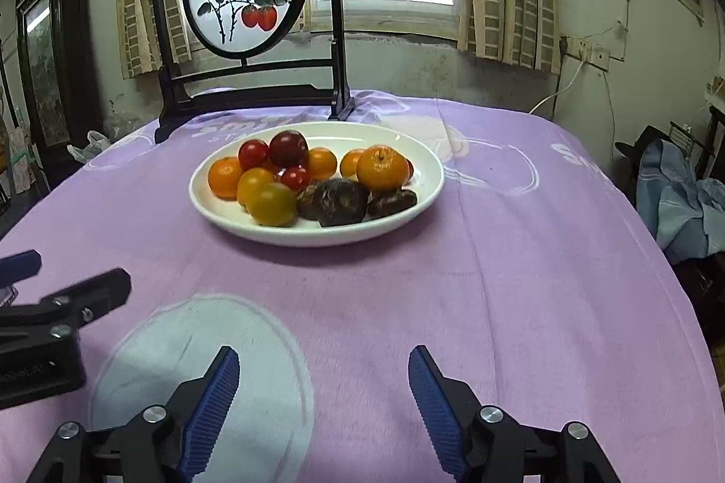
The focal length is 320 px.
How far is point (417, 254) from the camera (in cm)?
25.0
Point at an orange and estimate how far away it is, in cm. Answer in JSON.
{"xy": [223, 175], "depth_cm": 28.9}
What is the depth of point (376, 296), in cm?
22.2
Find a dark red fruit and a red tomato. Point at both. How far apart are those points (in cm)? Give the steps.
Dark red fruit: pixel (287, 149), depth ≈ 28.8 cm
Red tomato: pixel (252, 154), depth ≈ 29.0 cm
Difference in the image plane ≈ 3.4 cm
Depth difference = 29.0 - 28.8 = 0.2 cm
Distance = √(difference in the image plane² + depth difference²) = √(3.4² + 0.2²) = 3.4 cm
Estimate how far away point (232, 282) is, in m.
0.239
